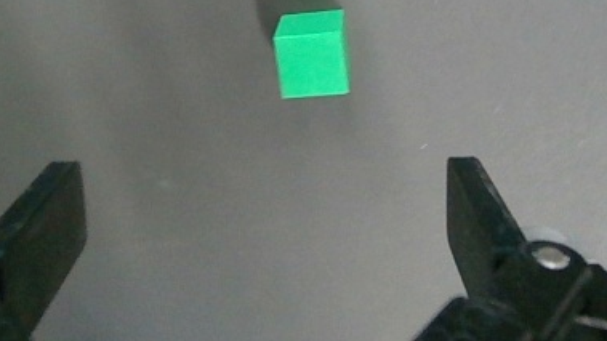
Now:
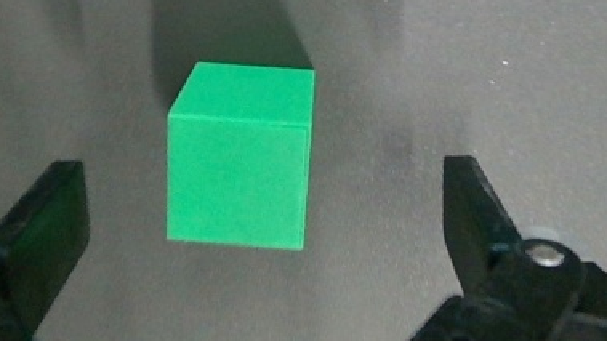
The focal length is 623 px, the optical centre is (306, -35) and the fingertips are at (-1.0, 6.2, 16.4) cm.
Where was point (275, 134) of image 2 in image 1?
[326, 38]
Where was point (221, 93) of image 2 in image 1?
[297, 25]
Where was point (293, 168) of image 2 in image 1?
[337, 53]
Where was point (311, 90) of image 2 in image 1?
[342, 18]
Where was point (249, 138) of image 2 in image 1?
[313, 42]
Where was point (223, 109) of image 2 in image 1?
[299, 32]
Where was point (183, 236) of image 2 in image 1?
[289, 95]
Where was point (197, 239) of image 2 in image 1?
[296, 96]
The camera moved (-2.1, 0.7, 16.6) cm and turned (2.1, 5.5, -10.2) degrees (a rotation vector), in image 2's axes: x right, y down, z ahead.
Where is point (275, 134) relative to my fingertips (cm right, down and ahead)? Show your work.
In image 1: (326, 38)
Lens distortion: small
With the camera's turn undone = (326, 38) rotated by (-2.1, -5.5, 10.2) degrees = (251, 58)
Disparity in y = 58 - 134 = -76 px
Pixels from centre = 58 - (-35) = 93 px
Depth = (focal length * move down - pixels from centre * move ahead) / disparity = (623 * 0.7 - 93 * 16.6) / (-76) = (436.1 - 1543.8) / (-76) = -1107.7 / (-76) = 14.6 cm
Right of the camera = (x - centre x) * depth / focal length = (275 - 306) * 14.6 / 623 = -0.7 cm
Down from the camera = (y - centre y) * depth / focal length = (134 - (-35)) * 14.6 / 623 = 4.0 cm
Offset = (right, down, depth) - fingertips = (-0.7, 4.0, 14.6) - (-1.0, 6.2, 16.4) = (0.3, -2.2, -1.8) cm
Between the fingers? no
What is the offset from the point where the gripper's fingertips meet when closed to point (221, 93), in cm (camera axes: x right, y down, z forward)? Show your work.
In image 1: (297, 25)
Lens distortion: small
With the camera's turn undone = (297, 25) rotated by (-2.1, -5.5, 10.2) degrees = (224, 41)
Disparity in y = 41 - 93 = -52 px
Pixels from centre = 41 - (-35) = 76 px
Depth = (focal length * move down - pixels from centre * move ahead) / disparity = (623 * 0.7 - 76 * 16.6) / (-52) = (436.1 - 1261.6) / (-52) = -825.5 / (-52) = 15.9 cm
Right of the camera = (x - centre x) * depth / focal length = (221 - 306) * 15.9 / 623 = -2.2 cm
Down from the camera = (y - centre y) * depth / focal length = (93 - (-35)) * 15.9 / 623 = 3.3 cm
Offset = (right, down, depth) - fingertips = (-2.2, 3.3, 15.9) - (-1.0, 6.2, 16.4) = (-1.2, -2.9, -0.5) cm
Between the fingers? no
